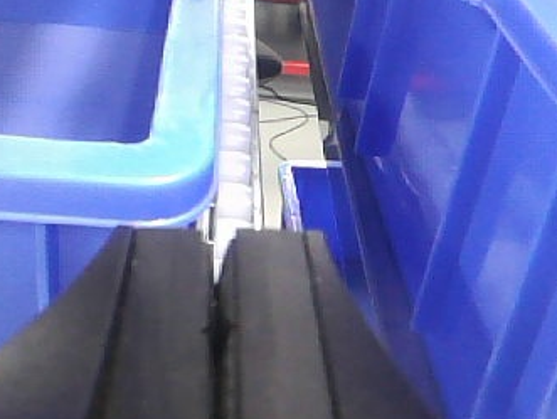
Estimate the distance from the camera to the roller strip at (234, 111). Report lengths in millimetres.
roughly 592 mm
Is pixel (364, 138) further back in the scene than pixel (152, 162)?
yep
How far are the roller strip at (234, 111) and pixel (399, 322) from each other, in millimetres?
roughly 229 mm
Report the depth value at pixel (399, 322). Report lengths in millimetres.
roughly 420 mm
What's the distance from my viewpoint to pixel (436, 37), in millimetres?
roughly 375 mm
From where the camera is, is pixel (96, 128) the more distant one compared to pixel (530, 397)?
yep
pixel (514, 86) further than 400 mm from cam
nope
